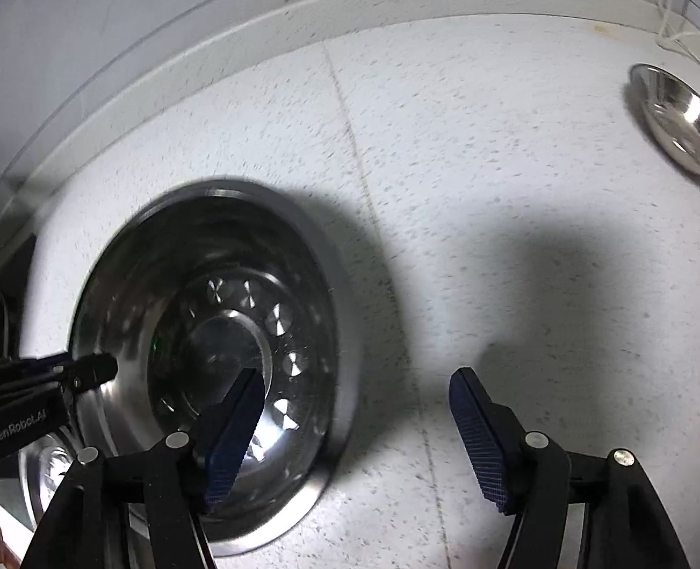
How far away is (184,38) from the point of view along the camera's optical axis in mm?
217

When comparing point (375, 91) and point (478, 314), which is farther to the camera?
point (375, 91)

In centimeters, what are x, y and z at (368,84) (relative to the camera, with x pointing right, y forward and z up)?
(1.4, 23.3, 16.3)

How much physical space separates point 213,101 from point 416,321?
29.1 cm

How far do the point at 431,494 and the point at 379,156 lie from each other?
0.679 feet

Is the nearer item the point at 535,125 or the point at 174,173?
the point at 535,125

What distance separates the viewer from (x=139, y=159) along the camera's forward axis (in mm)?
286

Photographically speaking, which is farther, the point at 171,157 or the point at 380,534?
the point at 171,157

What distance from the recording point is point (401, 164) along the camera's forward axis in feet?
0.662

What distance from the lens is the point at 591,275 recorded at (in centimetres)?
15.5

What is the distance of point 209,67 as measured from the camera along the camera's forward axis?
251mm

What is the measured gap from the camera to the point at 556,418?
13.9 centimetres

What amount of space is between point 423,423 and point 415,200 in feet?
0.418

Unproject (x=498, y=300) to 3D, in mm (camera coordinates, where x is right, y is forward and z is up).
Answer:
(80, 165, -8)

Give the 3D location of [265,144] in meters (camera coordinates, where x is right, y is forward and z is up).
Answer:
(-0.066, 0.236, 0.110)

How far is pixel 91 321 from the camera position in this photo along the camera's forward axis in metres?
0.167

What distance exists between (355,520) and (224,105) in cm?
35.1

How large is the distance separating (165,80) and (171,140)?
0.066 meters

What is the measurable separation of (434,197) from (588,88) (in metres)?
0.187

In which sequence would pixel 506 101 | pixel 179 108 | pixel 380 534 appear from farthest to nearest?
pixel 179 108, pixel 506 101, pixel 380 534

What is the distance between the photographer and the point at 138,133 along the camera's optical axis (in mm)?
300

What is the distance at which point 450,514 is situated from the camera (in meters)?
0.138

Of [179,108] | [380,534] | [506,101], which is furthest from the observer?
[179,108]
